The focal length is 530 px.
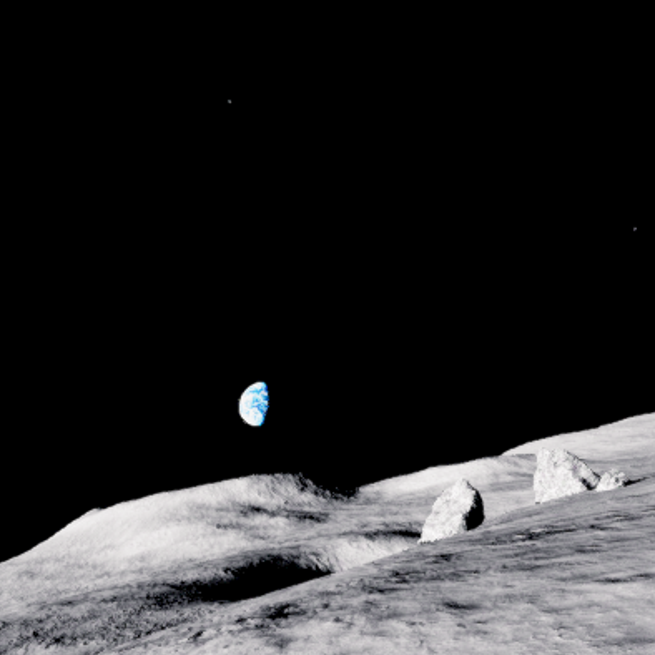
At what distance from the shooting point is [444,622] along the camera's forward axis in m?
9.58

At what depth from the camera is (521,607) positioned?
9.27 metres

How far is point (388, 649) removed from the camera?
888cm

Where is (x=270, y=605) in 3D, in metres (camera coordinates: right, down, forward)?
(-2.11, 10.60, 18.82)

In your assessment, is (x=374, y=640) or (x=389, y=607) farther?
(x=389, y=607)

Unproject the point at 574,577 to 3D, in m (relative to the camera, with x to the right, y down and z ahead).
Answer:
(5.28, 5.41, 10.38)

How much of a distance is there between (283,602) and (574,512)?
14.2 meters

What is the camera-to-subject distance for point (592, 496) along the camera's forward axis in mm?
31957

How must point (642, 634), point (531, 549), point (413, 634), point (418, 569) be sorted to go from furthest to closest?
point (418, 569), point (531, 549), point (413, 634), point (642, 634)

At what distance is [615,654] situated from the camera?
20.6 ft

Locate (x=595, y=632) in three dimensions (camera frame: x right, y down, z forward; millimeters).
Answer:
(4024, 4608, 7147)

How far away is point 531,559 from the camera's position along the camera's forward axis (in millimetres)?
13566

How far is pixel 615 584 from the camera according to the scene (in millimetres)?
9191

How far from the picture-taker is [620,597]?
8381 millimetres

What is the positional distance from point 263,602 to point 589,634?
1657 centimetres

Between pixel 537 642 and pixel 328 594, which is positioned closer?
pixel 537 642

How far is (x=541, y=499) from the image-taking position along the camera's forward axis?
52911mm

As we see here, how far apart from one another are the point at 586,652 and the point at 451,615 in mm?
3758

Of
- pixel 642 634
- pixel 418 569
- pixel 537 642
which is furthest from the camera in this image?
pixel 418 569

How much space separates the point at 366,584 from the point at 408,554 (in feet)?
27.8

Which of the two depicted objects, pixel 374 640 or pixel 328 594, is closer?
pixel 374 640

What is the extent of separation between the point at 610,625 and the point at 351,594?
31.7 ft

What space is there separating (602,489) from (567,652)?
108 ft
